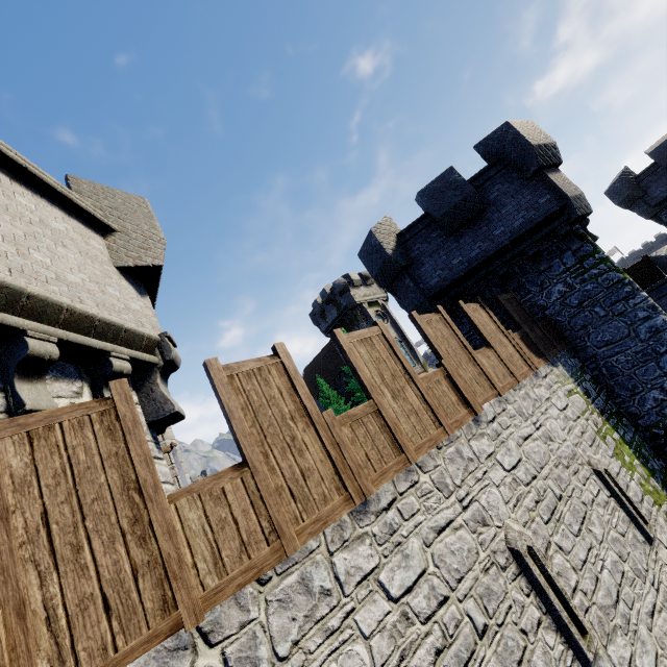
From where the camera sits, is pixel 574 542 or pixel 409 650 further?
pixel 574 542

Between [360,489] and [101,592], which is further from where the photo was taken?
[360,489]

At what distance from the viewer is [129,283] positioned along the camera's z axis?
18.6 ft

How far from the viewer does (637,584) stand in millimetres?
5457

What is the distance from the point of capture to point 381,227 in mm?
11805

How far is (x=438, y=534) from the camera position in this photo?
415 cm

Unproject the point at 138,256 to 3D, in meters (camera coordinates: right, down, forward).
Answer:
(-3.41, -1.34, 5.82)

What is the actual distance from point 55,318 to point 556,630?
7.22m

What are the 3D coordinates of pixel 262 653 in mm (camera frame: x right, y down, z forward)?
(-584, 2622, 2729)

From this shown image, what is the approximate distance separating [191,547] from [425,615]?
2.57 metres

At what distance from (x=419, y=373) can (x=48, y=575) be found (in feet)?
119

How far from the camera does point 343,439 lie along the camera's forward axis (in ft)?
13.6

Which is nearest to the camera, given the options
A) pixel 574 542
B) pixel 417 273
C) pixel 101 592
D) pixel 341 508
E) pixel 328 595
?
pixel 101 592

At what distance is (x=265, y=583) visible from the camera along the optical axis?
118 inches

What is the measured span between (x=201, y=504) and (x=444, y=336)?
17.3 ft

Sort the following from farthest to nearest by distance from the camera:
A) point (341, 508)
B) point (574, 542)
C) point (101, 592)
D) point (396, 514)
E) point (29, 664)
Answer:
1. point (574, 542)
2. point (396, 514)
3. point (341, 508)
4. point (101, 592)
5. point (29, 664)

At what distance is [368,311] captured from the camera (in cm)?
3778

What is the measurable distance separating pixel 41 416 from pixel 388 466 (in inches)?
144

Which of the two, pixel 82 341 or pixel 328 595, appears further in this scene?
pixel 82 341

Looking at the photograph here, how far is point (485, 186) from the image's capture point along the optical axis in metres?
10.8

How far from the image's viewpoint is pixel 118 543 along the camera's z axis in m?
2.66

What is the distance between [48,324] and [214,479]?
2.66 meters

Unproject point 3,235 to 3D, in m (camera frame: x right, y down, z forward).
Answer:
(-3.66, -1.09, 3.70)
